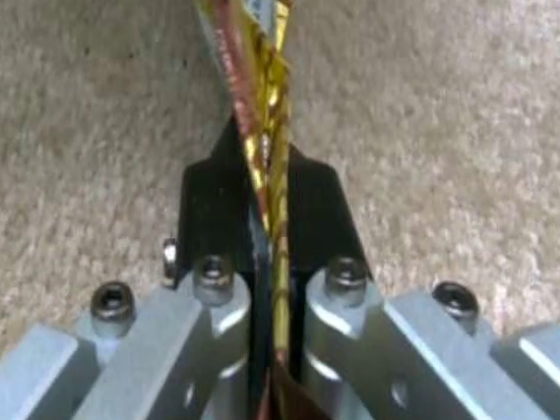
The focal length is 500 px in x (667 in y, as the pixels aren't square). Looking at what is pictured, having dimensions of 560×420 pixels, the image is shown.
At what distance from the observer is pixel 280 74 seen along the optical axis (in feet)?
0.397

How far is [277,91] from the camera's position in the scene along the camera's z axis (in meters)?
0.120

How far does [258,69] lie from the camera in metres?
0.120

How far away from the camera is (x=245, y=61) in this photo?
11.8 cm

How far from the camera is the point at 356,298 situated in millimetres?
95
